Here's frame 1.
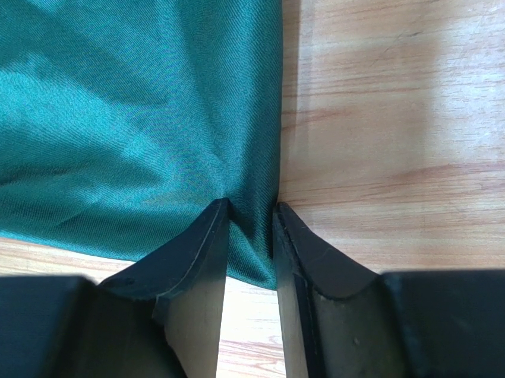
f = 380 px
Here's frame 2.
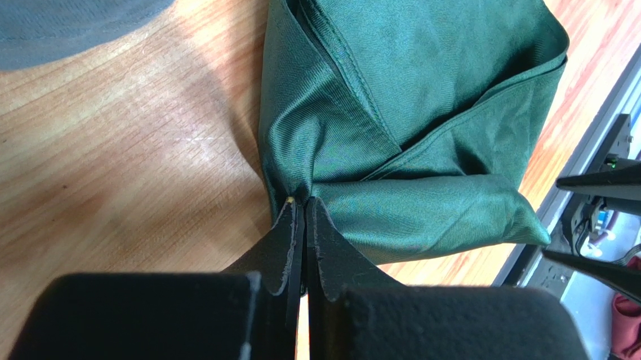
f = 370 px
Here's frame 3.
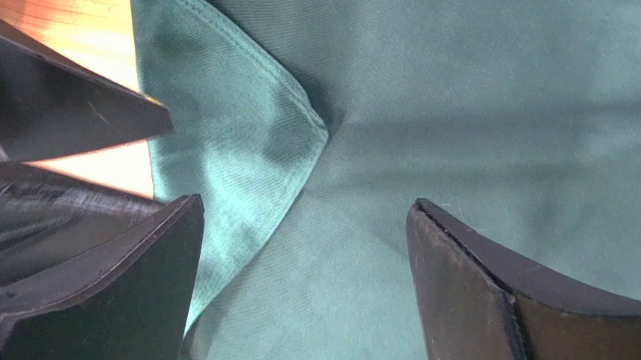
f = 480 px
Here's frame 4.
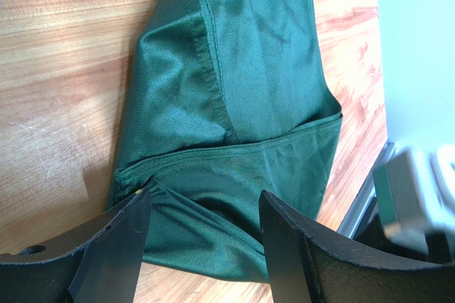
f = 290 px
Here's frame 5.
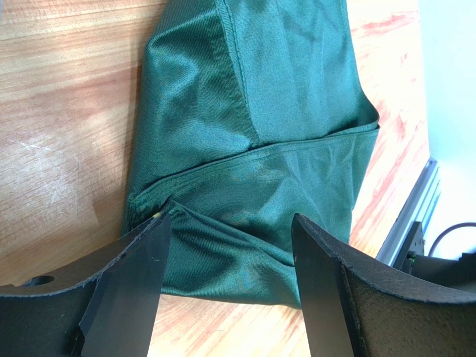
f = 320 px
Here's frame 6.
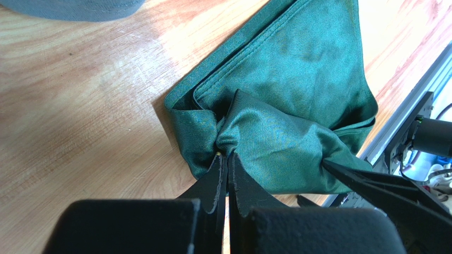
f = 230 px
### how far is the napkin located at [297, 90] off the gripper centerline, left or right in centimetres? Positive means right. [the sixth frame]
6.0

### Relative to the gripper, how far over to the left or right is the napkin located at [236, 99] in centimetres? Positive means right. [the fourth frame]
2.3

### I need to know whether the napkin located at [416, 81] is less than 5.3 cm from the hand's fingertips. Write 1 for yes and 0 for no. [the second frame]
0

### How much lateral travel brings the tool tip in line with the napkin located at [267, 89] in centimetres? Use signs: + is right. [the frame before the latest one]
2.4

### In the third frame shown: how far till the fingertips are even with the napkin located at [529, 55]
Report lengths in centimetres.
5.8

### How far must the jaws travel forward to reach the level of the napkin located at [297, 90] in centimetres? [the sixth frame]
7.4

